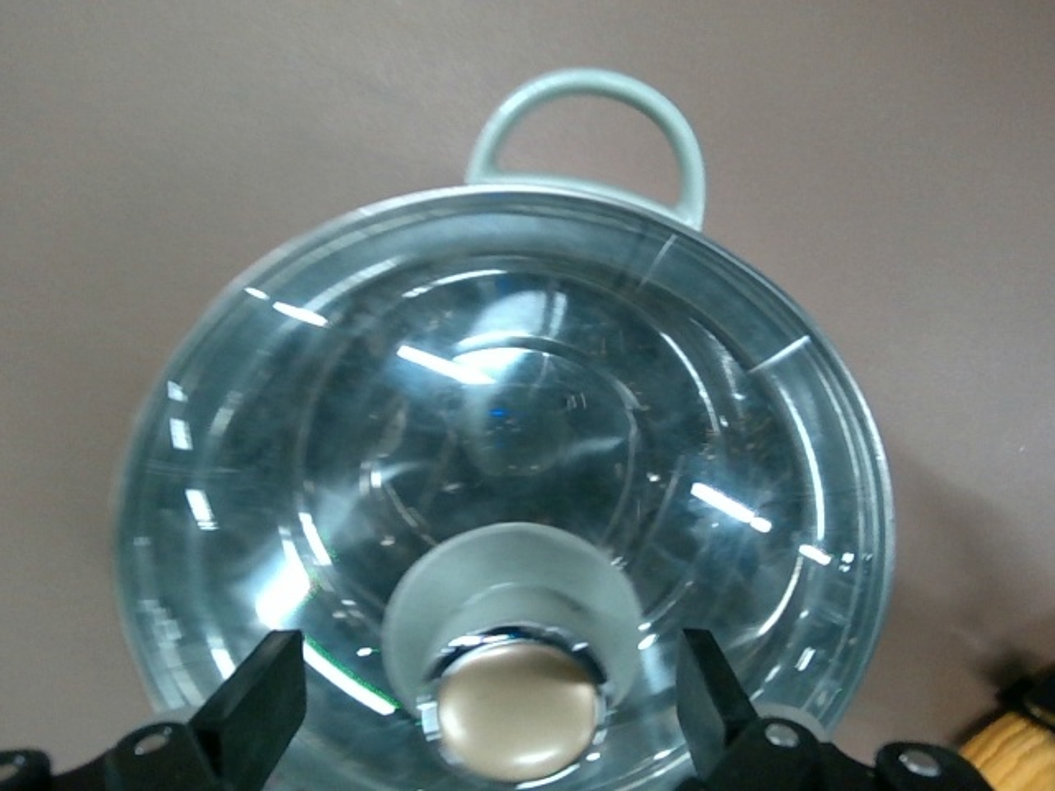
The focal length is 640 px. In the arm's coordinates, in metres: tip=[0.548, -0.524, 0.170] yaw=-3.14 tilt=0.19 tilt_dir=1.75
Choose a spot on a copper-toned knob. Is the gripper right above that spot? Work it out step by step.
Copper-toned knob: pixel (513, 714)
Spot straight below the gripper: (492, 644)
Offset right in the picture ≈ 0.006 m
Offset up in the picture ≈ -0.003 m
Picture right, in the arm's axes = (cos(yaw), sin(yaw)) = (cos(-3.14), sin(-3.14)) = (-1.000, -0.002)
Picture up, in the arm's axes = (-sin(yaw), cos(yaw)) = (0.002, -1.000)
Move = offset right × picture right + offset up × picture up = 0.006 × (-1.000, -0.002) + (-0.003) × (0.002, -1.000) = (-0.006, 0.003) m
Target = tip + move = (0.548, -0.524) + (-0.006, 0.003) = (0.542, -0.521) m
Distance to move = √((-0.006)² + 0.003²) = 0.007 m
Lined up (within 0.02 m)? 0.007 < 0.02, so yes
